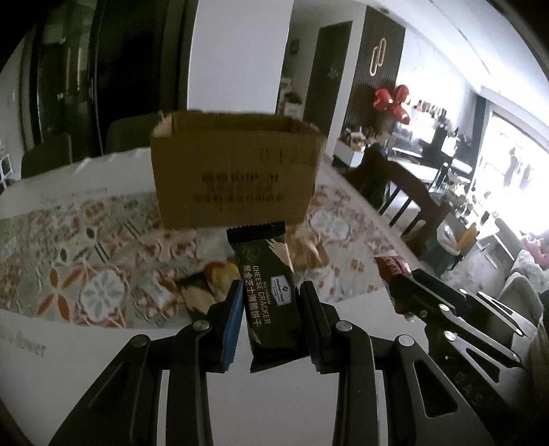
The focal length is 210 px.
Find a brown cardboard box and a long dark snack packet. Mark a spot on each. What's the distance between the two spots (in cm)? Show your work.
Brown cardboard box: at (223, 169), depth: about 25.6 cm
Long dark snack packet: at (264, 262), depth: about 12.8 cm
Difference in the image plane: about 11.4 cm
Depth difference = 25.6 - 12.8 = 12.8 cm
Distance = sqrt(difference in the image plane^2 + depth difference^2) = sqrt(11.4^2 + 12.8^2) = 17.1 cm
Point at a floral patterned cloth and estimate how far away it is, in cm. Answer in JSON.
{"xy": [102, 262], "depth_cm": 23.2}
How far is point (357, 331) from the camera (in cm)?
7.4
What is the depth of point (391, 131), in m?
2.22
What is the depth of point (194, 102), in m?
1.09
